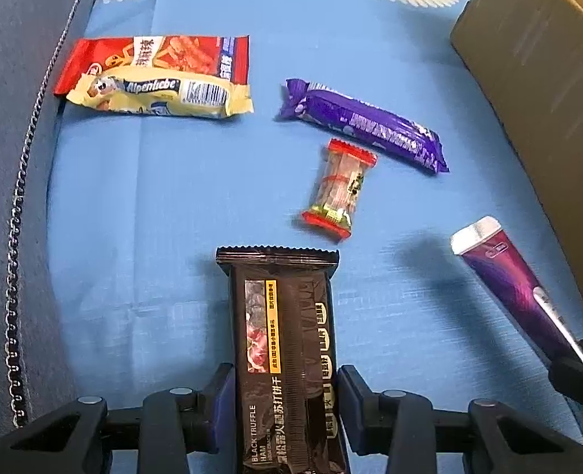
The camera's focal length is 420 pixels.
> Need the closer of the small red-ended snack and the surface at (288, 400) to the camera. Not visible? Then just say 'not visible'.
The surface at (288, 400)
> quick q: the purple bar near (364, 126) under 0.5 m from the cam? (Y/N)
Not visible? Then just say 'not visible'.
Y
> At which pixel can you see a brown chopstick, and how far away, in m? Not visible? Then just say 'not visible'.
not visible
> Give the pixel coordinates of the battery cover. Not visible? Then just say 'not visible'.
not visible
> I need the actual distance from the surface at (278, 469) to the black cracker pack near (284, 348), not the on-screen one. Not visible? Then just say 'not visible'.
0.045 m
